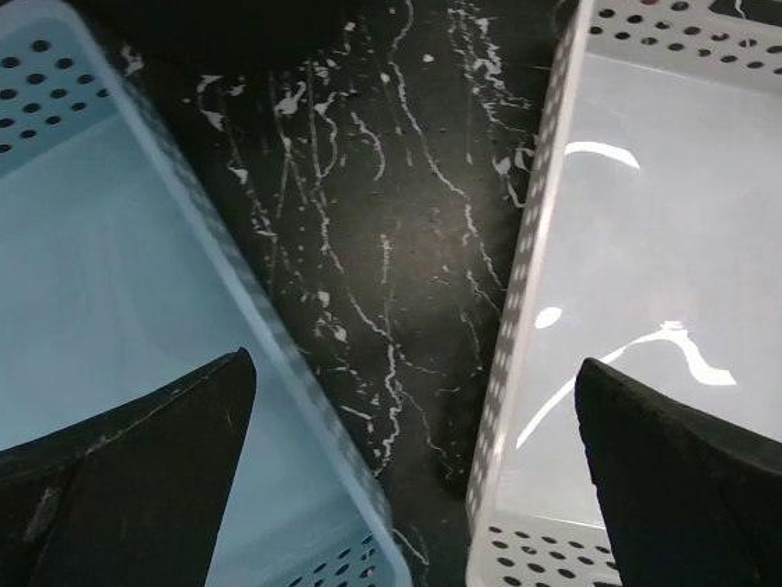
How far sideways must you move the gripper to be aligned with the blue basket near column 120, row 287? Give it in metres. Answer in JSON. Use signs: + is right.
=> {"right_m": -0.162}
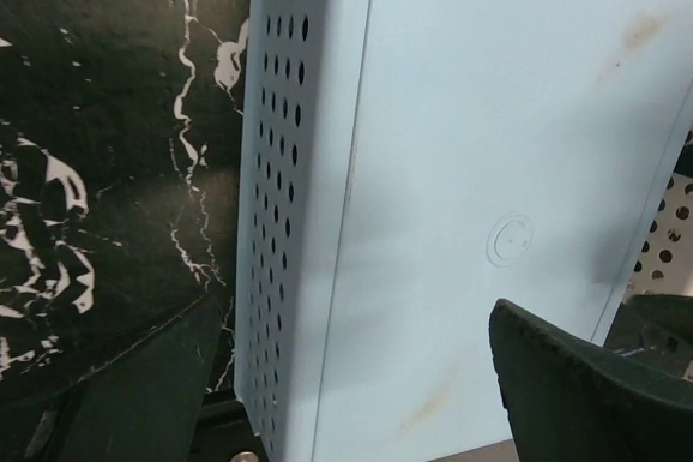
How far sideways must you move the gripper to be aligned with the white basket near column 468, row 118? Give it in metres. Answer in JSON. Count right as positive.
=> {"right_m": 0.042}
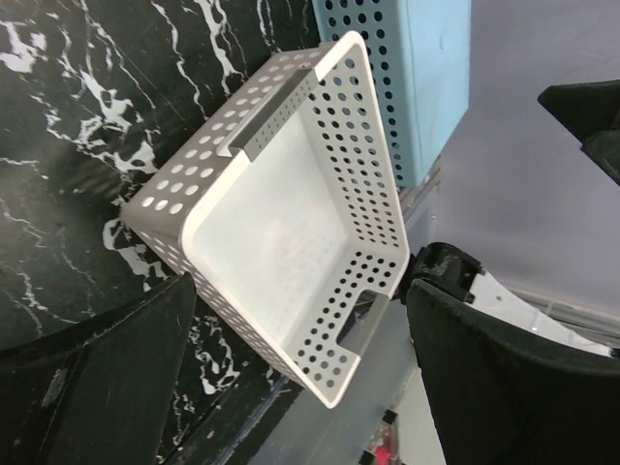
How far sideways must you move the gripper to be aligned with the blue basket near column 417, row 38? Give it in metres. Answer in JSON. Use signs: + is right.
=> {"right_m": 0.106}
